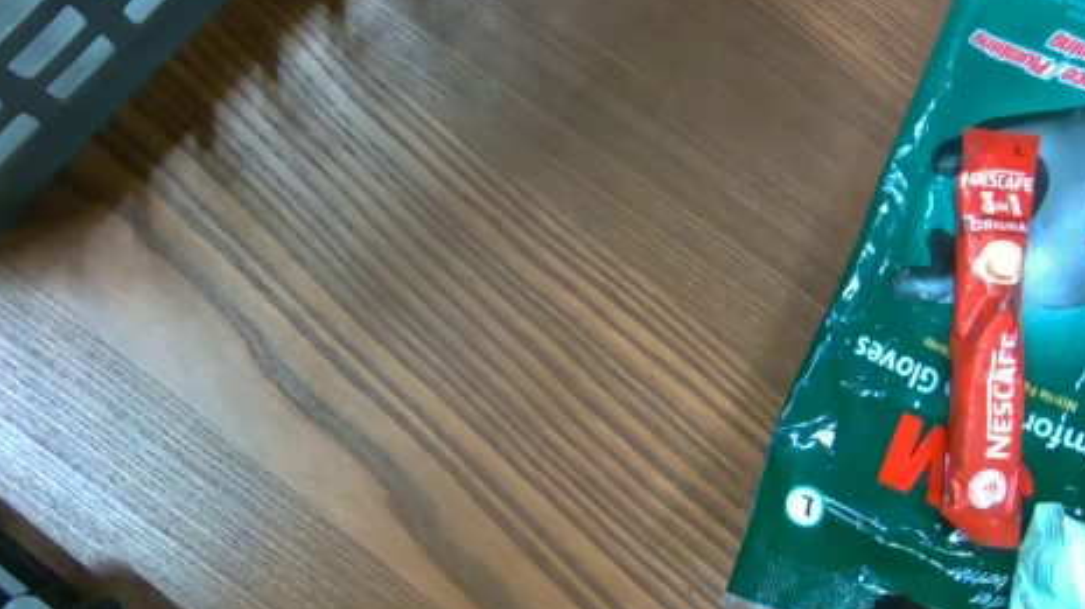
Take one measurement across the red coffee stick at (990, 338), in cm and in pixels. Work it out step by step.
Actual size ≈ 15.3 cm
Opposite edges: (981, 541), (1000, 133)
Size in the image = √((1000 − 981)² + (541 − 133)²) = 408 px
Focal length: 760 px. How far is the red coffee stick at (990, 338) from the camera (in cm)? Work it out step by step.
Distance = focal length × actual size ÷ size in the image = 760 × 15.3 ÷ 408 = 28.5 cm
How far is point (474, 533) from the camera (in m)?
0.30
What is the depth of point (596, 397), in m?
0.30
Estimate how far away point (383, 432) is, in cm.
29.8
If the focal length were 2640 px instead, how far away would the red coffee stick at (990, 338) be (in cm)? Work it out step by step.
Distance = focal length × actual size ÷ size in the image = 2640 × 15.3 ÷ 408 = 99.0 cm
